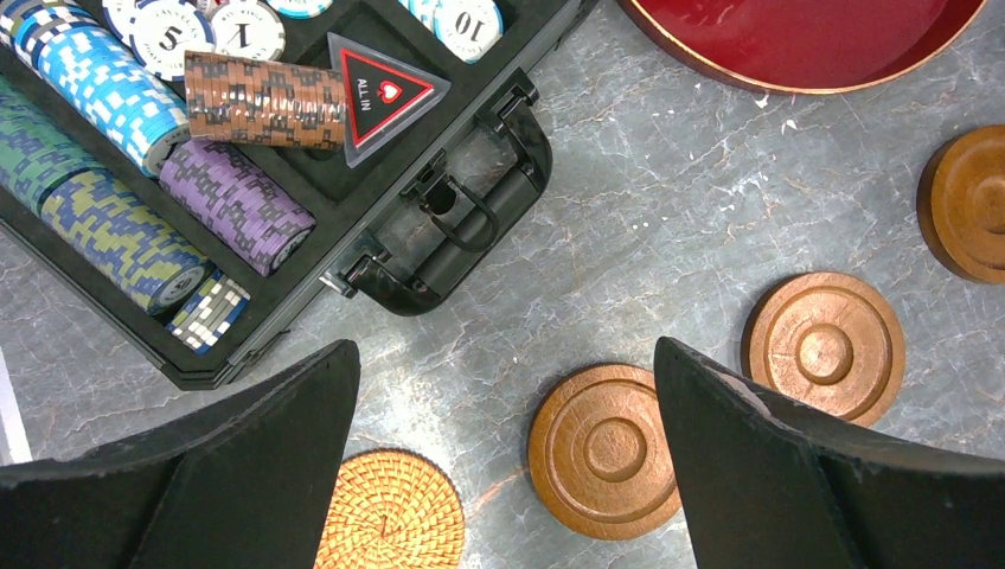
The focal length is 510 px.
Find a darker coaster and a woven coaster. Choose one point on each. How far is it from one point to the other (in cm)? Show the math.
Darker coaster: at (821, 334), depth: about 33.6 cm
Woven coaster: at (396, 515), depth: about 31.0 cm
Difference in the image plane: about 29.5 cm
Depth difference = 33.6 - 31.0 = 2.6 cm
Total distance = sqrt(difference in the image plane^2 + depth difference^2) = sqrt(29.5^2 + 2.6^2) = 29.6 cm
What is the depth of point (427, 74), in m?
0.27
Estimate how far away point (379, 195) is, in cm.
26.9
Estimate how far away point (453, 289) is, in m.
0.31
